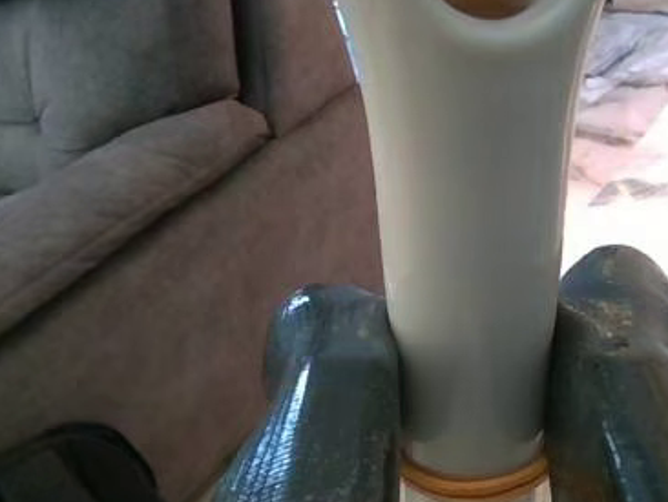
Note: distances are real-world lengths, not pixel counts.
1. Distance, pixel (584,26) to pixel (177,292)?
89.1cm
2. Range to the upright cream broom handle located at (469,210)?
7.3cm
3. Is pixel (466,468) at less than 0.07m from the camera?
no
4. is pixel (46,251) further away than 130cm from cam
no
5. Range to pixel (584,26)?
6.9cm
